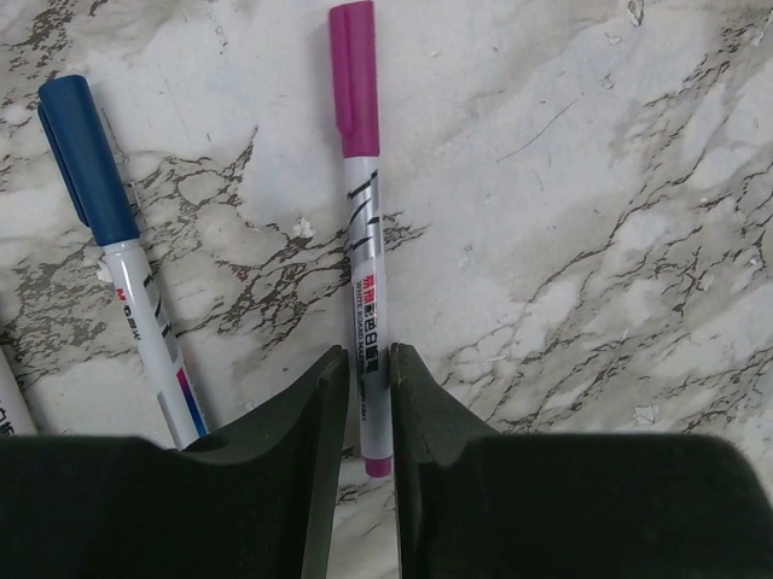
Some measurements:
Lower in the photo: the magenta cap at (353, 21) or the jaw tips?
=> In the photo, the jaw tips appear lower than the magenta cap at (353, 21).
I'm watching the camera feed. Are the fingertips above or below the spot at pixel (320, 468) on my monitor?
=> The fingertips appear above the spot at pixel (320, 468) in the 2D image.
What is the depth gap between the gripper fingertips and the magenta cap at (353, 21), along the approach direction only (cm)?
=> In the gripper's forward direction, the gap from the tips to the magenta cap at (353, 21) measures 5.6 centimetres.
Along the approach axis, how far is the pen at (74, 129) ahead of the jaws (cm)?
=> Projected onto the approach axis, the distance from the fingertips to the pen at (74, 129) comes to 2.6 centimetres.
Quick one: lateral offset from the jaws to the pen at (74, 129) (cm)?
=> The left/right displacement of the pen at (74, 129) relative to the tool tip is 7.2 centimetres to the left.
